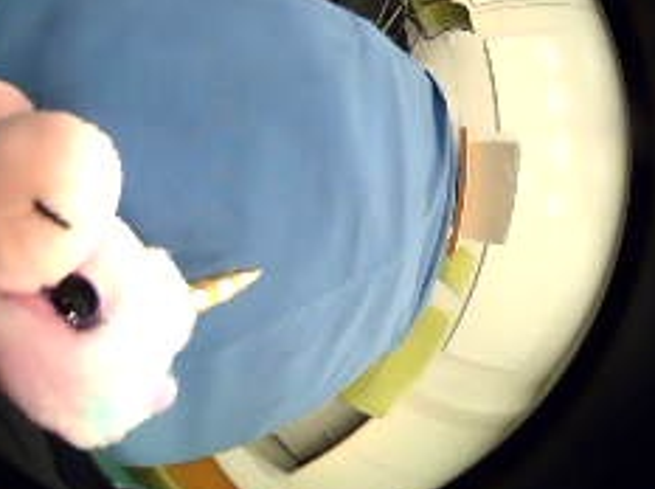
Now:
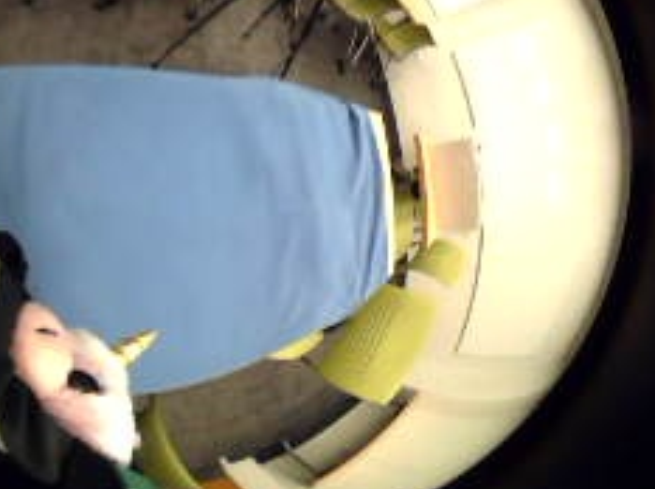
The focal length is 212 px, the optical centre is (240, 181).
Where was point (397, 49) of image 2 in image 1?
[429, 26]
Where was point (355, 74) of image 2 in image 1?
hidden
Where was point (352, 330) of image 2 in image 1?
hidden
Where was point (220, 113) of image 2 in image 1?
[270, 28]
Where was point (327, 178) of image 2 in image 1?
[417, 189]
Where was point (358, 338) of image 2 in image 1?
hidden
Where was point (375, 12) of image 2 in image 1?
out of view
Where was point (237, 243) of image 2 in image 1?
[281, 336]
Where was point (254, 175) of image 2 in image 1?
[334, 194]
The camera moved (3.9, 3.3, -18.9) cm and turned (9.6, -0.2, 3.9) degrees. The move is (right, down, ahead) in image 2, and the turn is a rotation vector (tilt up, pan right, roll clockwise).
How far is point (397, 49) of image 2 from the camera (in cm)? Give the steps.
In image 1: (429, 26)
Lens distortion: too large to triangulate
Estimated depth ≈ 141.2 cm
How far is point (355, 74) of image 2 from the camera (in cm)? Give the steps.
In image 1: hidden, so can't triangulate
Estimated depth ≈ 179.8 cm
